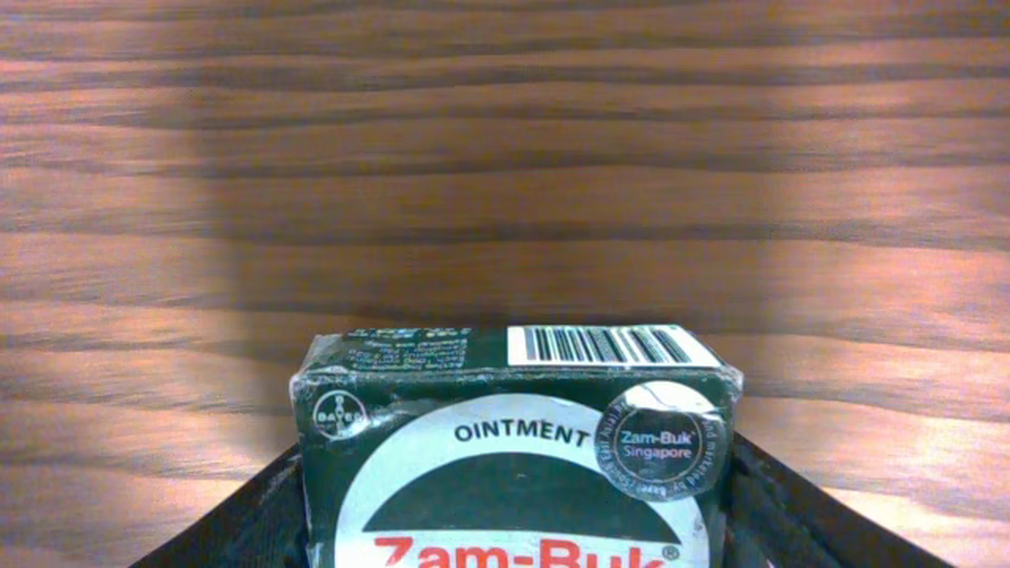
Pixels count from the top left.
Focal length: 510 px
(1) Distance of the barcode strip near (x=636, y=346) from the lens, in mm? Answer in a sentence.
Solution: The camera sees the barcode strip near (x=636, y=346) at a depth of 78 mm.
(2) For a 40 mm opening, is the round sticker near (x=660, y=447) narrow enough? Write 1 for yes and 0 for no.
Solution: 1
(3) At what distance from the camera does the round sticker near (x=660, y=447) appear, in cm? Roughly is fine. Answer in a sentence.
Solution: Seen from the camera, the round sticker near (x=660, y=447) lies at a depth of 7 cm.
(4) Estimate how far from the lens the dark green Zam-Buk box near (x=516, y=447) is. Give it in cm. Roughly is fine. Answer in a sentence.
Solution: The estimated depth of the dark green Zam-Buk box near (x=516, y=447) from the camera is 7 cm.
